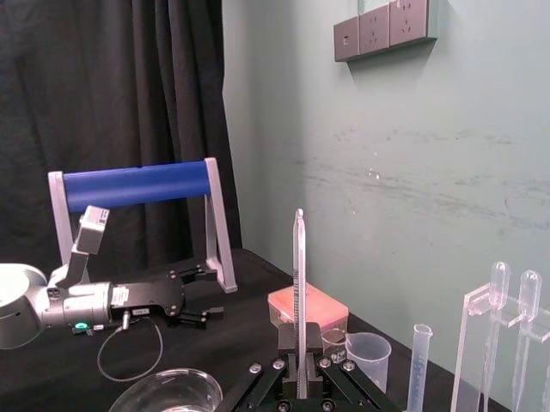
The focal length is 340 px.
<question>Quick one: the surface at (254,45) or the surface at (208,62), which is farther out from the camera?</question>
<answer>The surface at (254,45)</answer>
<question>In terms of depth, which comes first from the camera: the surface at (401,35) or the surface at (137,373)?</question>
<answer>The surface at (137,373)</answer>
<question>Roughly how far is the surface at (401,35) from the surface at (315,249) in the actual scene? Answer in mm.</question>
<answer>Roughly 683 mm</answer>
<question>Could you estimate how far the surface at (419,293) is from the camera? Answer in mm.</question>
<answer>Roughly 807 mm</answer>
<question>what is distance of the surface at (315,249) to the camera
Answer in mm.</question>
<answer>Roughly 1144 mm</answer>
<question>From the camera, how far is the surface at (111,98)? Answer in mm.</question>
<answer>Roughly 1152 mm</answer>
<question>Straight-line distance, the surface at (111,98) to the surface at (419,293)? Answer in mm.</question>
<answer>Roughly 1136 mm</answer>
